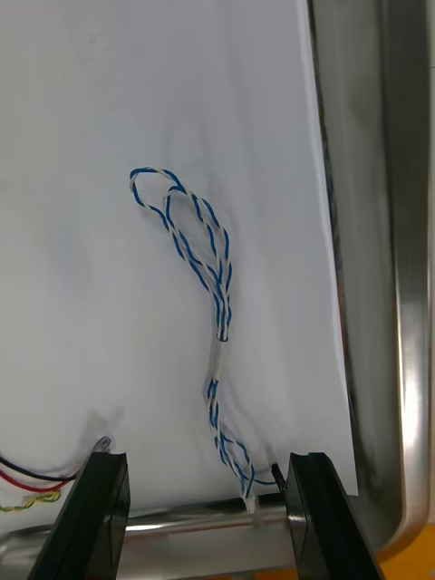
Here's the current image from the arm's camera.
depth of the point at (x=348, y=381)
[cm] Digits only. 16
Find the depth of the point at (x=150, y=314). [cm] Digits only. 15
how far is the point at (x=224, y=513) from the point at (x=23, y=82) in real life
[cm] Digits only. 21
Okay, the point at (x=315, y=361) versus the point at (x=23, y=82): which one's closer to the camera? point at (x=23, y=82)
In the actual world, the point at (x=135, y=574) is how far from the point at (x=348, y=381) (cm)? Digits only. 14
What's the depth to the point at (x=224, y=513) (cm)? Digits only. 19
What's the camera's distance to the point at (x=135, y=574) (cm)? Digits only. 18
Tell me how far into the scene the point at (x=149, y=560) sits, measured from the camera. [cm] Digits only. 18
